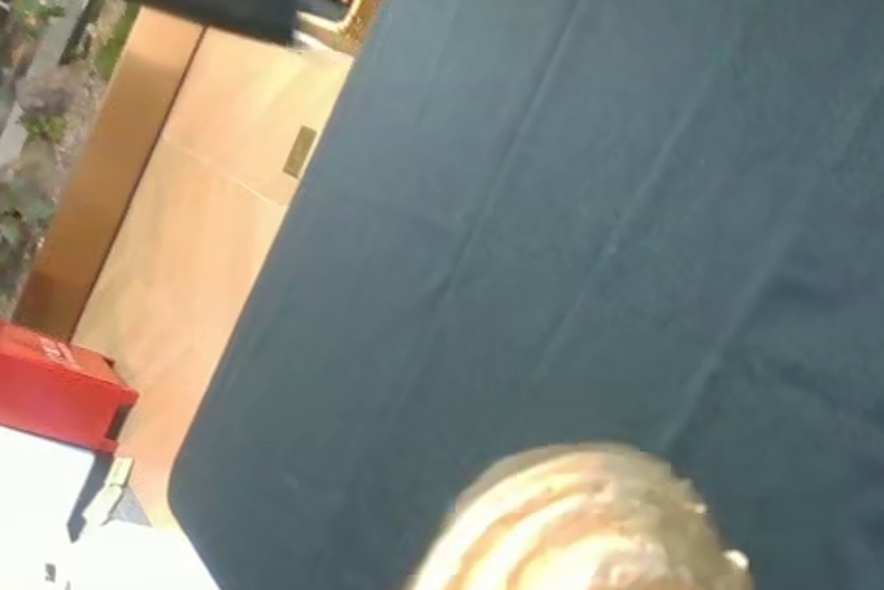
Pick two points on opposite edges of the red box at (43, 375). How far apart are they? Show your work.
Physical span ≈ 26.6 cm
Edges: (26, 432), (55, 338)
Span in the image = √((55 − 26)² + (432 − 338)²) = 98 px
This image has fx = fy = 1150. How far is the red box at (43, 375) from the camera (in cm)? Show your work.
Distance from the camera = focal length × physical span ÷ span in the image = 1150 × 26.6 ÷ 98 = 312.1 cm
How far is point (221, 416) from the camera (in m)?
0.634
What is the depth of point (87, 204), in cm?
339.6
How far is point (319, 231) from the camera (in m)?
0.619
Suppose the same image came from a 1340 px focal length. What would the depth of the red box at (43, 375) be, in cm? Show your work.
Distance from the camera = focal length × physical span ÷ span in the image = 1340 × 26.6 ÷ 98 = 363.7 cm
